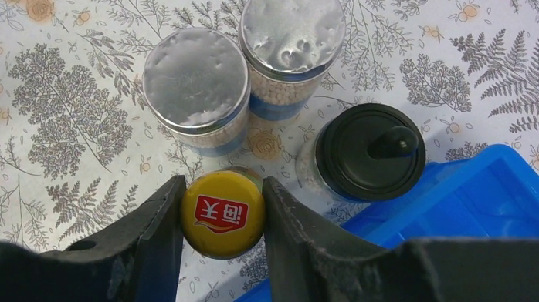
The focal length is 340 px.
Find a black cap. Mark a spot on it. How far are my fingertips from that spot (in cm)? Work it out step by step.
Where the fingertips would meet: pixel (223, 180), depth: about 14.9 cm
Black cap: pixel (371, 160), depth: about 20.1 cm
Forward = object depth - fingertip depth = 20.1 - 14.9 = 5.2 cm
Right of the fingertips: about 8.8 cm
Down from the fingertips: about -0.5 cm
Straight-line distance = sqrt(forward^2 + right^2 + down^2) = sqrt(5.2^2 + 8.8^2 + (-0.5)^2) = 10.2 cm
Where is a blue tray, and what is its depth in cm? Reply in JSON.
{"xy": [478, 196], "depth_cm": 26.7}
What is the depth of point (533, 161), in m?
0.302
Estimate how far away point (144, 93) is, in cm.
17.5
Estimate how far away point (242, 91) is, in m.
0.172
